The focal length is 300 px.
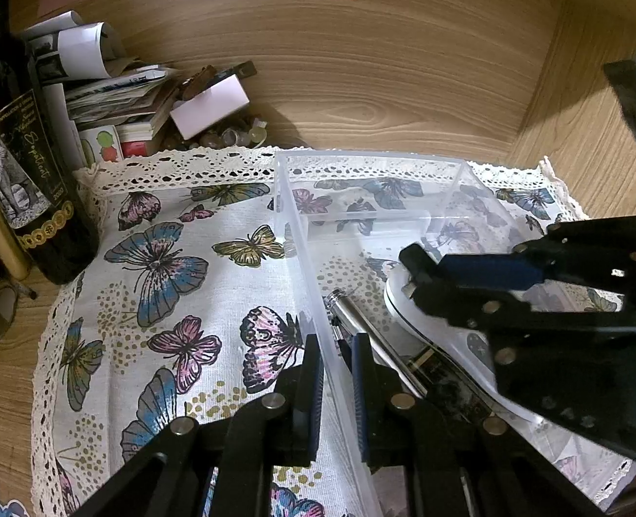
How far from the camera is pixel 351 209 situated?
0.822 feet

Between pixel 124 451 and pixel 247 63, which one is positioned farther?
pixel 247 63

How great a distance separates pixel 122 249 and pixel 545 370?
0.900 ft

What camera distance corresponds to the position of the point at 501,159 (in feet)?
1.425

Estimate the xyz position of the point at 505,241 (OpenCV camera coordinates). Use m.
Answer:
(0.140, -0.014, 0.192)

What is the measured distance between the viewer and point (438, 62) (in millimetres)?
306

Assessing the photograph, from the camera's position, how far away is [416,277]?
15.4cm

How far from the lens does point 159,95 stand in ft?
0.704

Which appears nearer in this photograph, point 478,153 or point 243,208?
point 243,208

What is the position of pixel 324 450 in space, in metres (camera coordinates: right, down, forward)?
(0.002, 0.104, 0.139)

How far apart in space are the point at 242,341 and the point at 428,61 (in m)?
0.381

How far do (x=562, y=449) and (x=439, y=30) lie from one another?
0.453 metres

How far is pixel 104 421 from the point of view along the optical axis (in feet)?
0.412

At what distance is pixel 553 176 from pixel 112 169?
21.26 inches

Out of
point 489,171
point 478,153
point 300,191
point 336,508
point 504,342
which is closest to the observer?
point 504,342

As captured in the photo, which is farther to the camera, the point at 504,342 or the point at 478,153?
the point at 478,153

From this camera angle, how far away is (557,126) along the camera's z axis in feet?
1.012

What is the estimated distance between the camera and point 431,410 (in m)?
0.069

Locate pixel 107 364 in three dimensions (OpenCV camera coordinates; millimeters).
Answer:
(-140, 67, 151)

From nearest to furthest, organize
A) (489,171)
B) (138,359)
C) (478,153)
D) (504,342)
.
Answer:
1. (504,342)
2. (138,359)
3. (489,171)
4. (478,153)

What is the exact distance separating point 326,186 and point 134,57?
0.882ft

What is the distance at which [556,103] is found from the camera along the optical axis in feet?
0.977

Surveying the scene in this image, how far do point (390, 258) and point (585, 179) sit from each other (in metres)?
0.332
